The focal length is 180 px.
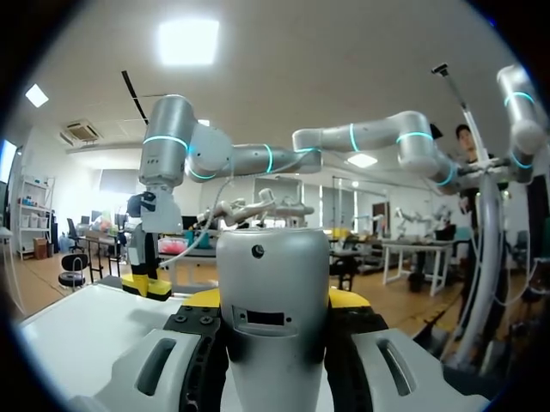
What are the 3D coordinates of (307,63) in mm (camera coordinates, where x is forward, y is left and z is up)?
(1440, -295, 1577)

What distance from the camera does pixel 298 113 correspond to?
243.9cm

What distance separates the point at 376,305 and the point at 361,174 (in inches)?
135.97

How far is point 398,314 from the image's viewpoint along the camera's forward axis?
1.49 metres

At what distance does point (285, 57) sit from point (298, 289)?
2.09 m

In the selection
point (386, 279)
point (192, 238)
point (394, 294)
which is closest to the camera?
point (192, 238)

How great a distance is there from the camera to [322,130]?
571mm

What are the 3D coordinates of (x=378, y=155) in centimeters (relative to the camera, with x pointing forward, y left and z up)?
(351.3, -222.1, 126.9)

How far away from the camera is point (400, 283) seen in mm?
2556

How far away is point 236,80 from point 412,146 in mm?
2122

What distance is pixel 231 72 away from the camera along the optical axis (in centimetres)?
157.0

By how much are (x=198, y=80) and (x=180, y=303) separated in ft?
7.63

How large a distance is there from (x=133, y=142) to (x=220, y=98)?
8.223 feet

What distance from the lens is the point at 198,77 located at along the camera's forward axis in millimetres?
1561

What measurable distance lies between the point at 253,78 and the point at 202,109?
995mm

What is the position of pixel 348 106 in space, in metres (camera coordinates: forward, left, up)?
(2.096, -0.963, 1.484)

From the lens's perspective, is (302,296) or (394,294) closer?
(302,296)

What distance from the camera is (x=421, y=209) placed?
3181 mm

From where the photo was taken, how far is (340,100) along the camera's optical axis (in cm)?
201.8

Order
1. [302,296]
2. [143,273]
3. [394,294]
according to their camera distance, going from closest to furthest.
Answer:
[302,296], [143,273], [394,294]

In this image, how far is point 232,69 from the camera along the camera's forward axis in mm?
1517

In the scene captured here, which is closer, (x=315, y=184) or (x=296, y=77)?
(x=296, y=77)

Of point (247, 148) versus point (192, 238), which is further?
point (192, 238)
